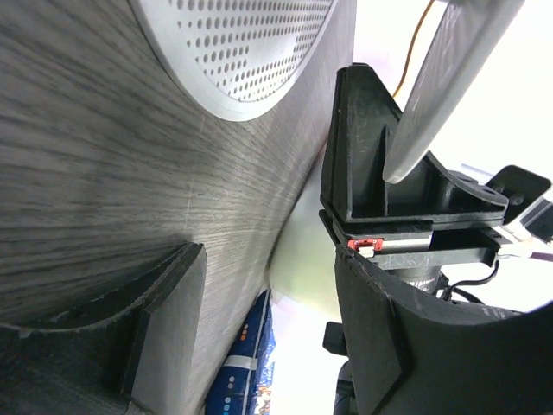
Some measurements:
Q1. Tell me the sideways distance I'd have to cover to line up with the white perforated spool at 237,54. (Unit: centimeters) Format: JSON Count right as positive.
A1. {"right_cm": -1.0}

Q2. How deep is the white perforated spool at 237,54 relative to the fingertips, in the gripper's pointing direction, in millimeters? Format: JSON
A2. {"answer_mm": 34}

